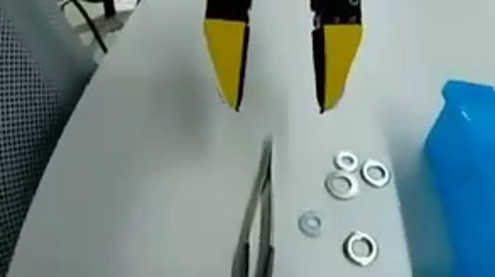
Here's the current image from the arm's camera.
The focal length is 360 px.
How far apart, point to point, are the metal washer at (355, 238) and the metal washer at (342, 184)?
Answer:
3.6 cm
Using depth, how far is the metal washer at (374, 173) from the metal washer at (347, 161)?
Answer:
1.9 cm
